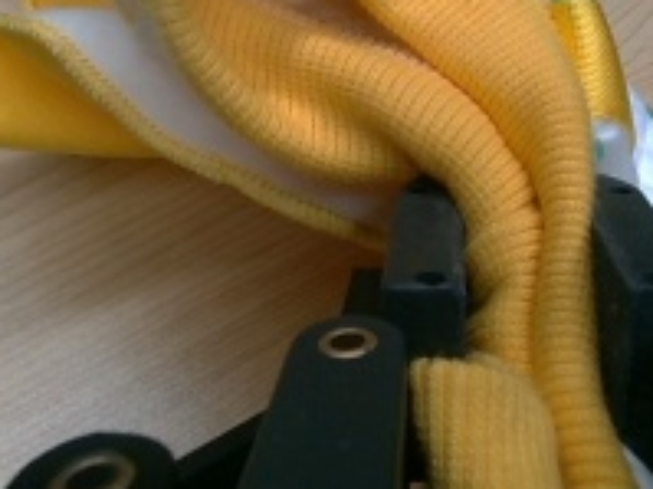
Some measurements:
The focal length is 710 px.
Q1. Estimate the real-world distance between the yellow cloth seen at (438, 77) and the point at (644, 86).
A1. approx. 15cm

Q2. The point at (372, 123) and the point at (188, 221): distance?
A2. approx. 10cm

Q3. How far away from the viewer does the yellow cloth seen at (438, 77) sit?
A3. approx. 10cm

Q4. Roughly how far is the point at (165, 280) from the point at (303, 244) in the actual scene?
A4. approx. 3cm

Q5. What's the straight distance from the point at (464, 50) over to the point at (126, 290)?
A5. approx. 11cm

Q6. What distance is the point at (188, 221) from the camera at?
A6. approx. 19cm

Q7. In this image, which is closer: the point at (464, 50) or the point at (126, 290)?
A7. the point at (464, 50)

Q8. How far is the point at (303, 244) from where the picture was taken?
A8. approx. 19cm

